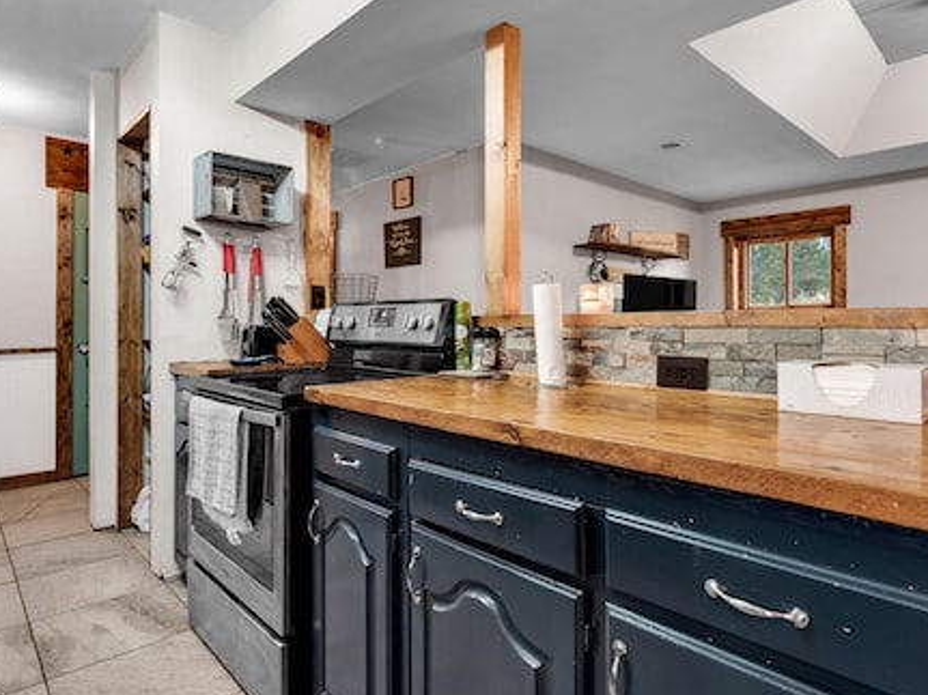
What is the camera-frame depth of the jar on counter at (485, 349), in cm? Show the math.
Opposite edges: (486, 326), (485, 371)
Real size across the line of sight ≈ 14.0 cm
Size in pixels = sqrt((486 - 485)^2 + (371 - 326)^2) = 45 px
Focal length ≈ 590 px
Distance = focal length * real size / size in pixels = 590 * 14.0 / 45 = 183.6 cm
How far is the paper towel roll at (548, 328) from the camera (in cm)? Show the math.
Opposite edges: (546, 281), (552, 387)
Real size across the line of sight ≈ 27.9 cm
Size in pixels = sqrt((552 - 546)^2 + (387 - 281)^2) = 106 px
Distance = focal length * real size / size in pixels = 590 * 27.9 / 106 = 155.3 cm
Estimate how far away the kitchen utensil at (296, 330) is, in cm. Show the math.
Opposite edges: (269, 298), (325, 364)
Real size across the line of sight ≈ 36.7 cm
Size in pixels = sqrt((325 - 269)^2 + (364 - 298)^2) = 87 px
Distance = focal length * real size / size in pixels = 590 * 36.7 / 87 = 248.9 cm
